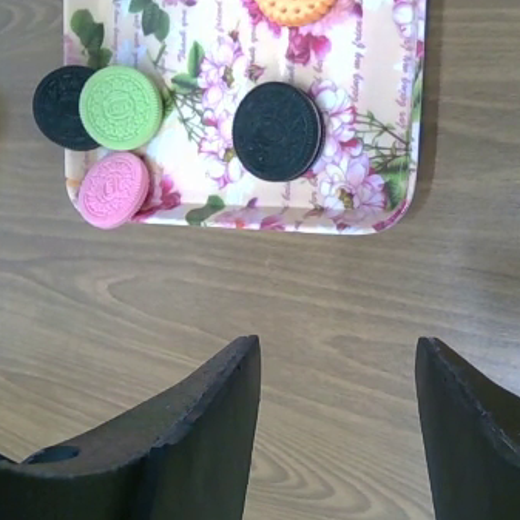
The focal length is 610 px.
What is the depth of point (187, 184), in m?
0.323
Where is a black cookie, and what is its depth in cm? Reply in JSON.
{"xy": [278, 125], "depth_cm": 27.9}
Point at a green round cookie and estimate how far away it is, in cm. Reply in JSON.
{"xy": [121, 105], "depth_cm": 31.9}
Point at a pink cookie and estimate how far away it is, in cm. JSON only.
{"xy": [113, 190], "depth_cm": 32.7}
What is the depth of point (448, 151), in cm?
26.0
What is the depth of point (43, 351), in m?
0.396
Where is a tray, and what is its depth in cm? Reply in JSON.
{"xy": [158, 2], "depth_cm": 32.1}
